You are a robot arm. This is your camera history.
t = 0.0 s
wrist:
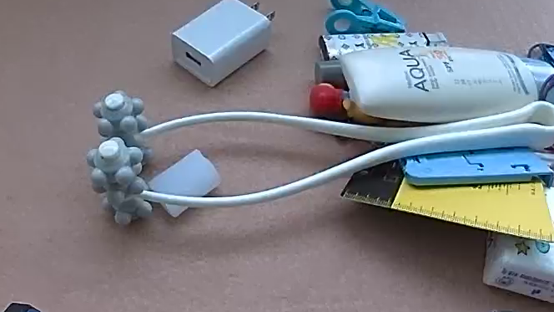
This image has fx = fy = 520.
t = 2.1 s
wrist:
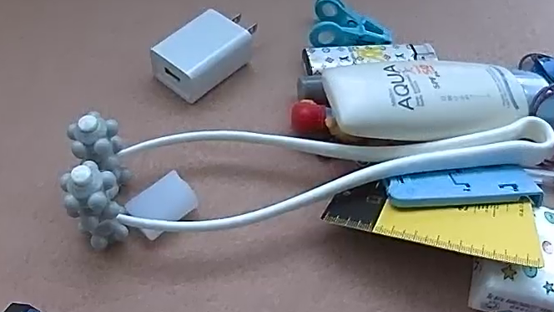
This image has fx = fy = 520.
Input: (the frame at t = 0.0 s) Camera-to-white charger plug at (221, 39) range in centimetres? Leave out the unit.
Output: 26.4
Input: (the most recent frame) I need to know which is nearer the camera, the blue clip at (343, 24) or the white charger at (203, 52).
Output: white charger
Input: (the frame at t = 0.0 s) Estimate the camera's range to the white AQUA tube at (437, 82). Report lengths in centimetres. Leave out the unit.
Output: 23.7
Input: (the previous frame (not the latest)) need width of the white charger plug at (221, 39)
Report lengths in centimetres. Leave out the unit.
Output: 5.3
